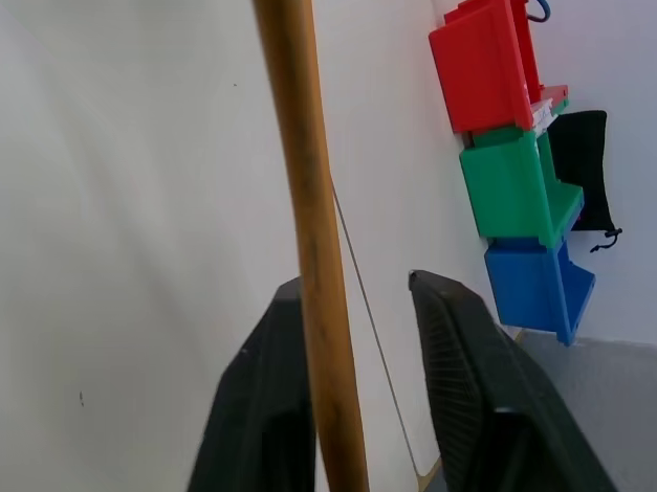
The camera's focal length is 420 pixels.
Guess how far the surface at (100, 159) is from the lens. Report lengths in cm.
~18.5 cm.
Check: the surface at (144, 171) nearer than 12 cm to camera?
No.
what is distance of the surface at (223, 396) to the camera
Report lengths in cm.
~6.2 cm.
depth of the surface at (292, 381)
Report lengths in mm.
~62 mm.
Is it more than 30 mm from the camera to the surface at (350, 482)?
Yes.
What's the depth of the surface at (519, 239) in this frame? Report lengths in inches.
~18.5 in.
